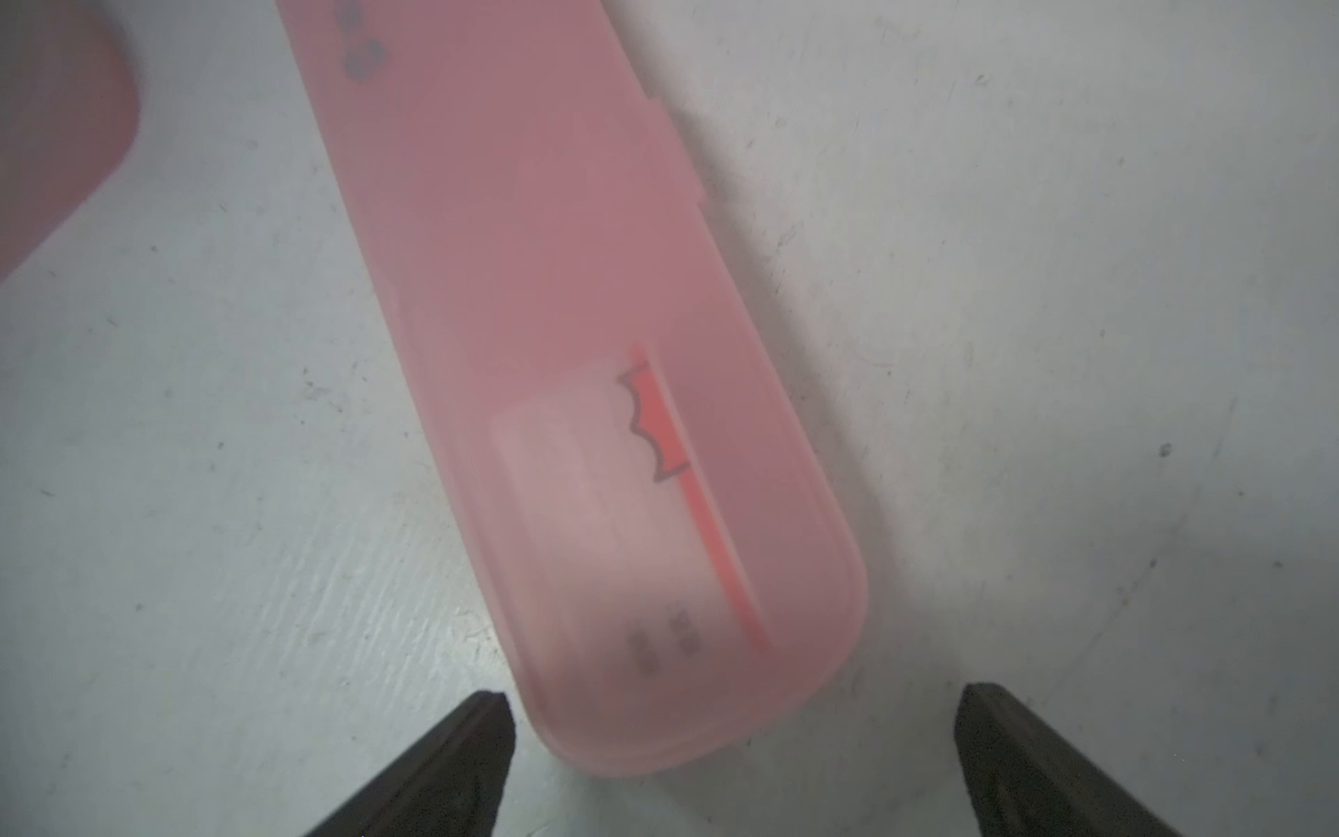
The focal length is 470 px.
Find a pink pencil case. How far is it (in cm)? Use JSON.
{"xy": [662, 545], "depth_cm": 10.8}
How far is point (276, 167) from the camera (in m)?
0.133
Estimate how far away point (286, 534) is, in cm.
12.2
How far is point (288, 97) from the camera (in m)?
0.134
